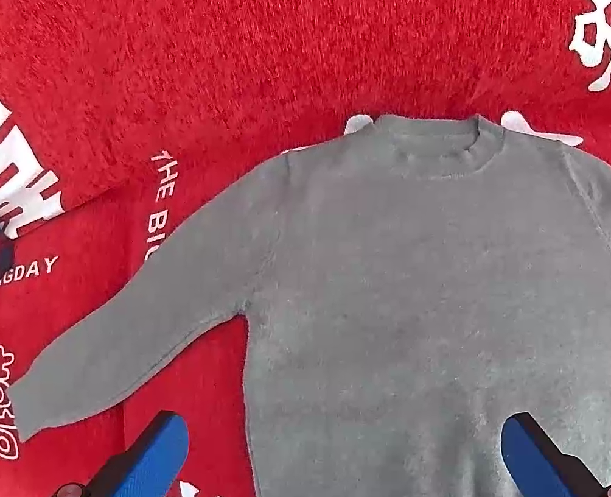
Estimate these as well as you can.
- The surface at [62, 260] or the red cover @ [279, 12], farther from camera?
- the surface at [62, 260]
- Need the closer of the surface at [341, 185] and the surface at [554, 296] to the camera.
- the surface at [554, 296]
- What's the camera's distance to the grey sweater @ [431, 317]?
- 12.4in
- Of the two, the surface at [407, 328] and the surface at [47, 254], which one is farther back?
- the surface at [47, 254]
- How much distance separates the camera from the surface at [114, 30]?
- 11.6in
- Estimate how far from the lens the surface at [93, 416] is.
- 14.4in
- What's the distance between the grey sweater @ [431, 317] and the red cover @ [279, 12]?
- 12.2in
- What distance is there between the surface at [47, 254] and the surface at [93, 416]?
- 10.0in
